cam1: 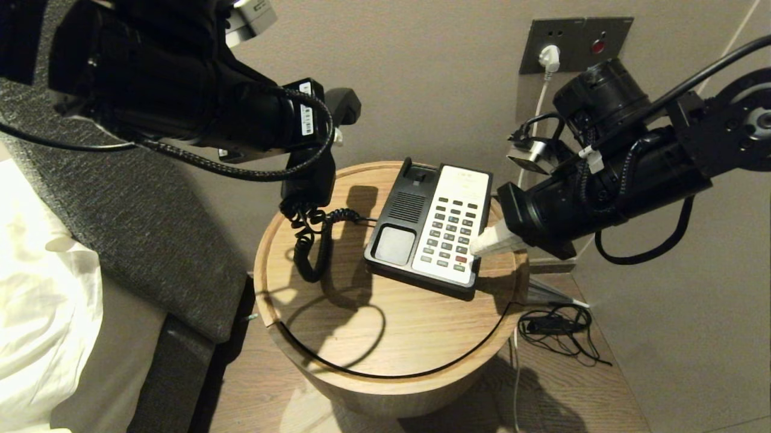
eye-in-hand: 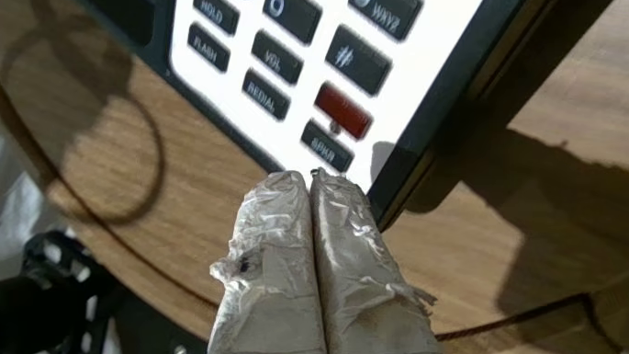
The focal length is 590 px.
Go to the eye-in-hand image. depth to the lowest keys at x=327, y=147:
14.9 cm
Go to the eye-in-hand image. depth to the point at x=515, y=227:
16.6 cm
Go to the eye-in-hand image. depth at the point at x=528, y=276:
16.9 cm
